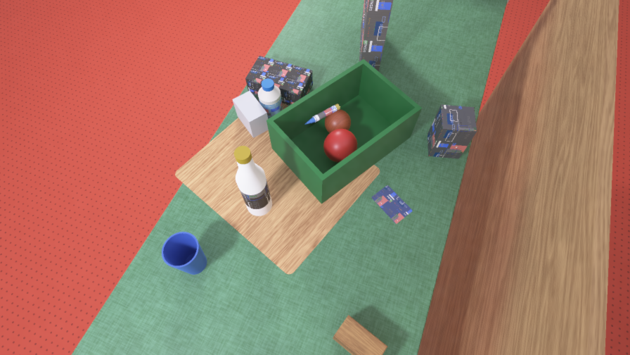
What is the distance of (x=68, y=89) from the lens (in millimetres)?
1914

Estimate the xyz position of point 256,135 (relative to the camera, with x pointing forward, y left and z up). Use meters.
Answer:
(0.961, 0.151, 0.109)

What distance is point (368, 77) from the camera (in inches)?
36.84

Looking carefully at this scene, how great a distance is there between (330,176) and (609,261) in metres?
1.395

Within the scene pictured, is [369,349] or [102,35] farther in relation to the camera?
[102,35]

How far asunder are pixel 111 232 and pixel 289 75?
1.092m

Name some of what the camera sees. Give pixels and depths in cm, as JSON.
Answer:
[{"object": "block", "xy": [358, 339], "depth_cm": 67.4}, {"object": "bottle", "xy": [252, 183], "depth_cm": 72.6}, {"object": "card", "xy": [391, 204], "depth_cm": 87.0}]

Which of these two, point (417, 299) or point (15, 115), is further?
point (15, 115)

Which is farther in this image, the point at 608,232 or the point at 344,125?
the point at 344,125

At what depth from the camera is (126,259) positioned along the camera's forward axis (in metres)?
1.493

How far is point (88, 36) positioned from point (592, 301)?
8.195 feet

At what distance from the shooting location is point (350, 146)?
86.1 centimetres

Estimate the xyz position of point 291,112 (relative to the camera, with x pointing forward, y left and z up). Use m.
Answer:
(0.862, 0.055, 0.152)

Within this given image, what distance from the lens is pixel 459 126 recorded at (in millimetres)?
828

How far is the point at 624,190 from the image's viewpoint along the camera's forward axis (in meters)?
1.629

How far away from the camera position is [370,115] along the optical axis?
98.8 centimetres

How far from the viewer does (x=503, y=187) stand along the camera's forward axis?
3.276 feet

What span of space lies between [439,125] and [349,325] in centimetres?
48.5
